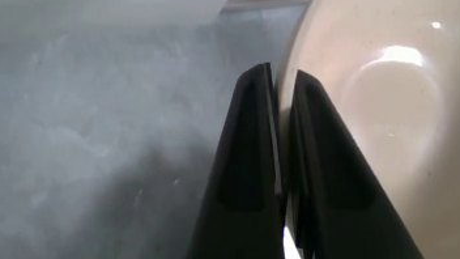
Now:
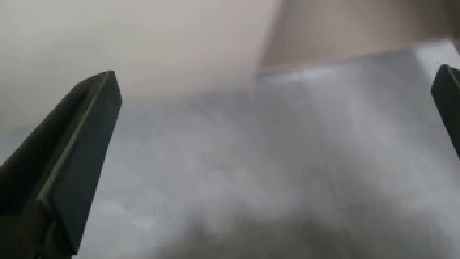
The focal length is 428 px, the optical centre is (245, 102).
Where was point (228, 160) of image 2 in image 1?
[185, 93]
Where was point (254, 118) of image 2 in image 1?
[213, 53]
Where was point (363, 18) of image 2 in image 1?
out of view
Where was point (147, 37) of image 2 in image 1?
out of view
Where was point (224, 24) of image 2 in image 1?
out of view
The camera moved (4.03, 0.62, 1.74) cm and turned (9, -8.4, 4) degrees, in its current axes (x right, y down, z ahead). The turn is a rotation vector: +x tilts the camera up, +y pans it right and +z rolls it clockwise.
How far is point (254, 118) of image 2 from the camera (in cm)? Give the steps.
Match in image 1: (213, 53)
Lens distortion: small
With the camera's turn undone = (213, 53) rotated by (-9, 8.4, -4) degrees = (275, 121)
Shift in x = 275 - 254 = 21 px
Pixels from centre = 275 - 245 = 30 px
Depth = (focal length * move right - pixels from centre * move ahead) / shift = (428 * 4.03 - 30 * 1.74) / 21 = (1724.84 - 52.2) / 21 = 1672.64 / 21 = 79.6 cm
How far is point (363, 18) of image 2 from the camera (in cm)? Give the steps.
Match in image 1: out of view, so can't triangulate
Depth ≈ 73.0 cm
